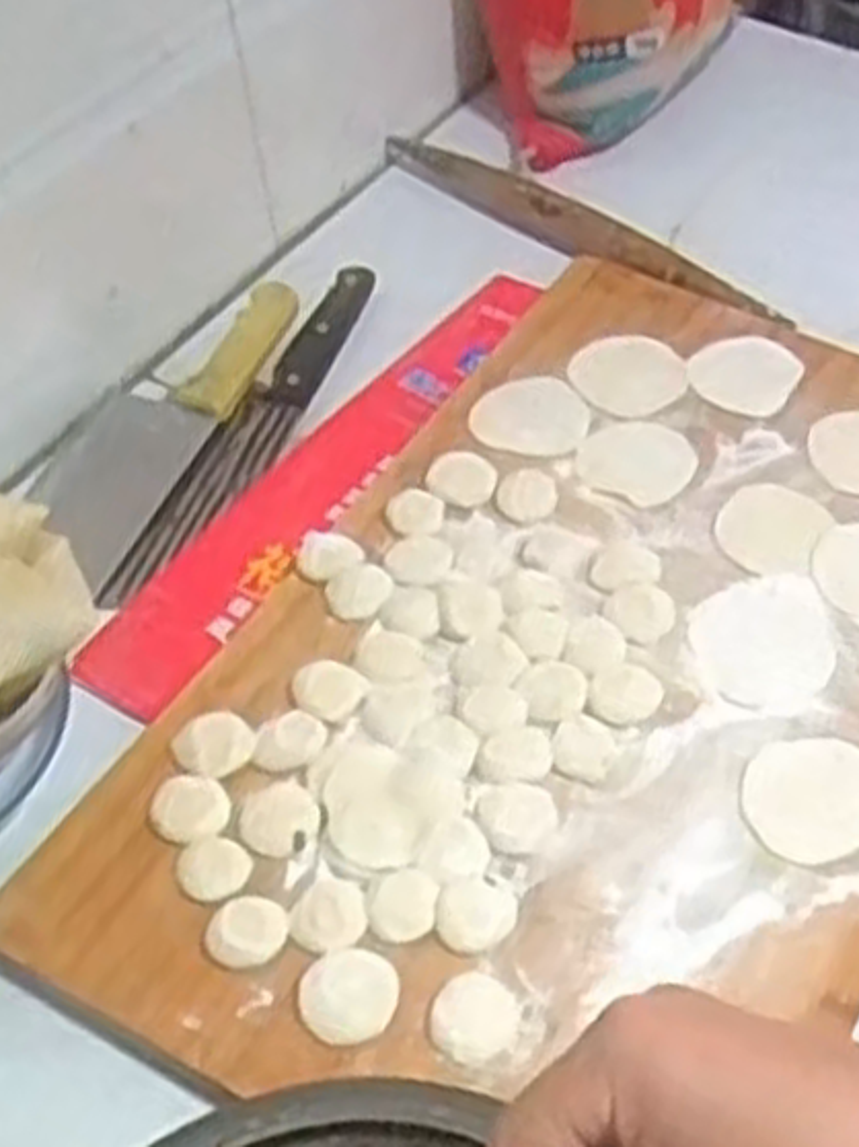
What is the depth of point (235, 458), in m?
0.904
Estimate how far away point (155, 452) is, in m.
0.902
